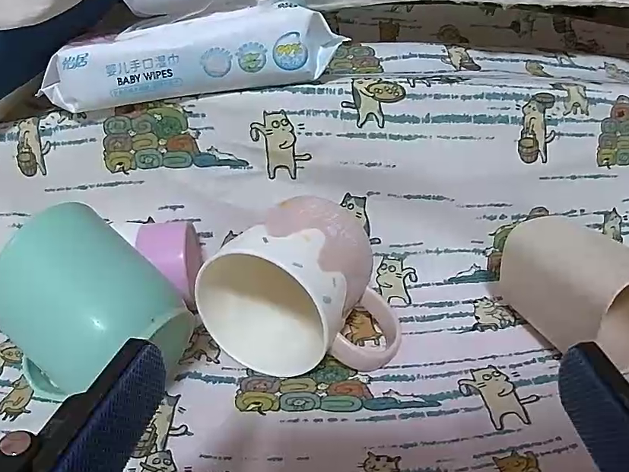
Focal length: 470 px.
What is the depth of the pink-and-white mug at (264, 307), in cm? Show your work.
Real size ≈ 10.6 cm
Opposite edges: (205, 328), (371, 270)
Apparent size = √((371 - 205)² + (328 - 270)²) = 176 px
Distance from the camera = focal length × real size / apparent size = 470 × 10.6 / 176 = 28.3 cm
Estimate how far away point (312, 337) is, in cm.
25.8
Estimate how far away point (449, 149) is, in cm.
33.9
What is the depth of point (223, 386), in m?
0.24
